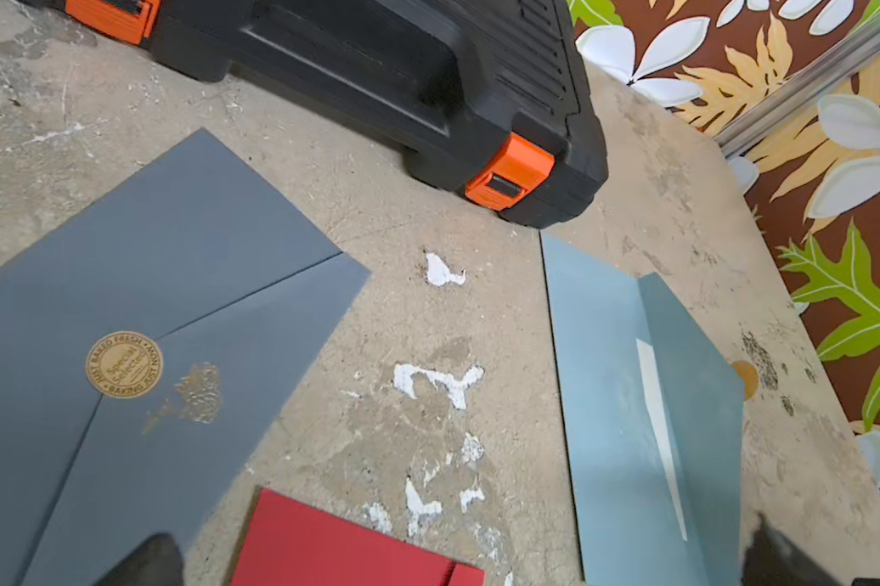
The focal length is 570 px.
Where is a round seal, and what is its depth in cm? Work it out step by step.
Location: (122, 362)
Endpoints: (124, 331), (124, 397)
Size in pixels = 397 − 331 = 66 px
Physical size ≈ 2.3 cm
Depth = focal length × physical size / size in pixels = 570 × 2.3 / 66 = 19.9 cm
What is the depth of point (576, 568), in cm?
30.0
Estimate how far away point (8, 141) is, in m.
0.227
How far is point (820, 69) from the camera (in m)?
0.790
